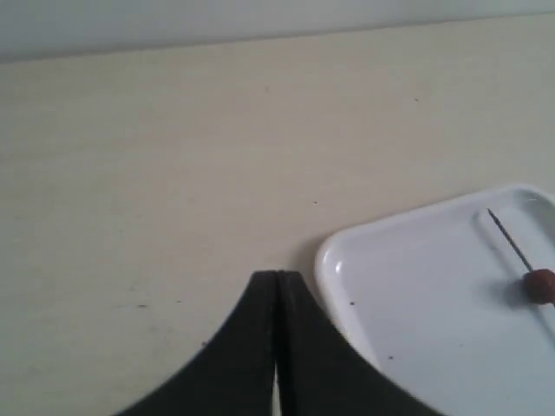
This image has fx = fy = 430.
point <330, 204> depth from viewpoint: 321 mm
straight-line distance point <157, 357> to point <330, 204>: 157 mm
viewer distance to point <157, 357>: 257 mm
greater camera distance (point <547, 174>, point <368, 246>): point <547, 174>
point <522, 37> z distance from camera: 446 mm
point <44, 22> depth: 343 mm
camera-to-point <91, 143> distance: 336 mm
